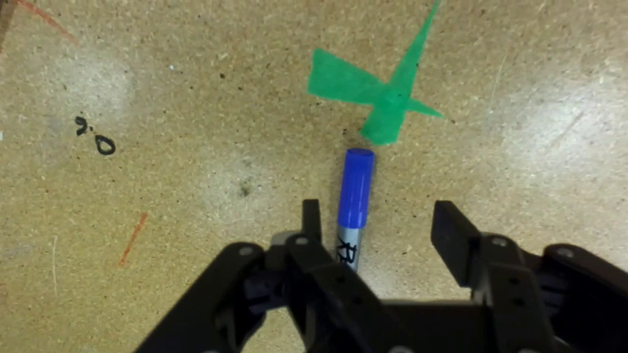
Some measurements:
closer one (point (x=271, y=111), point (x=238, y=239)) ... point (x=271, y=111)
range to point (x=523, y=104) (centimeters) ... 19.4
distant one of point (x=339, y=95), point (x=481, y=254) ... point (x=339, y=95)
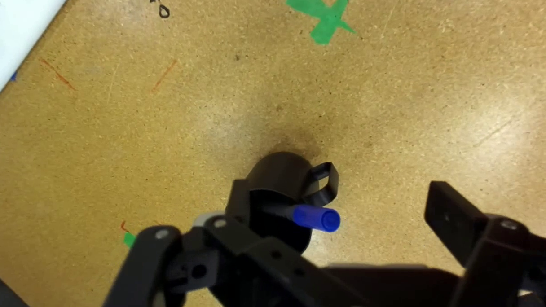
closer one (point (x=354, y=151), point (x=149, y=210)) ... point (x=354, y=151)
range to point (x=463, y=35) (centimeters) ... 30.0
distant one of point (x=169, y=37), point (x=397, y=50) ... point (x=169, y=37)
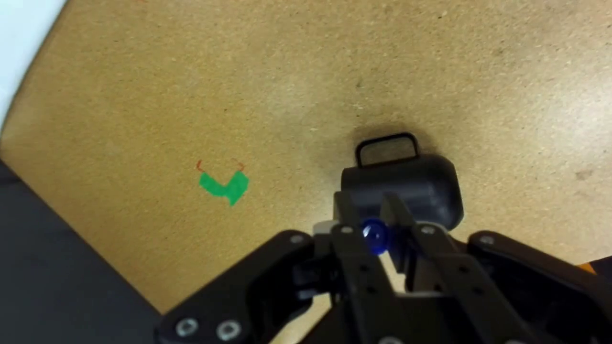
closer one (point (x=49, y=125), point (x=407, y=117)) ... point (x=407, y=117)
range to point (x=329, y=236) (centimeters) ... 13.0
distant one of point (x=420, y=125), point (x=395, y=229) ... point (x=420, y=125)
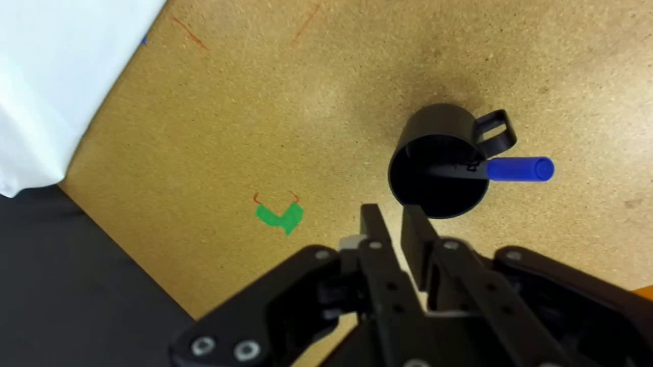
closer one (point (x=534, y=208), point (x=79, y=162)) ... point (x=534, y=208)
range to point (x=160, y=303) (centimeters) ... 71.2
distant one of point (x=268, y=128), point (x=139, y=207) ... point (x=139, y=207)
